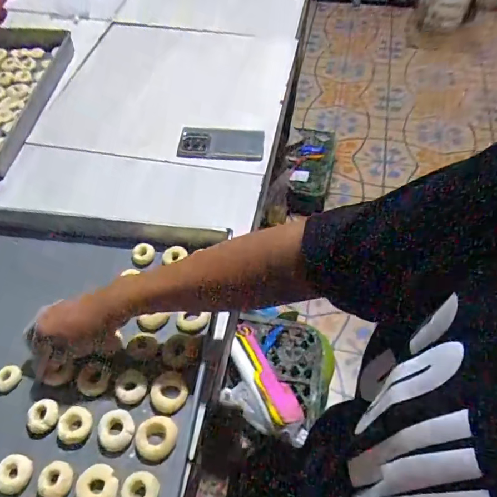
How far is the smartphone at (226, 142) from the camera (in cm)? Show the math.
Opposite edges: (178, 142), (264, 145)
Real size across the view ≈ 16.6 cm
Size in pixels = √((264 − 178)² + (145 − 142)²) = 86 px
Focal length ≈ 440 px
Depth = focal length × real size ÷ size in pixels = 440 × 16.6 ÷ 86 = 84.9 cm
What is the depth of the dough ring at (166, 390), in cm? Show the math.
Opposite edges: (169, 370), (169, 416)
Real size across the view ≈ 5.7 cm
Size in pixels = 416 − 370 = 46 px
Depth = focal length × real size ÷ size in pixels = 440 × 5.7 ÷ 46 = 54.5 cm
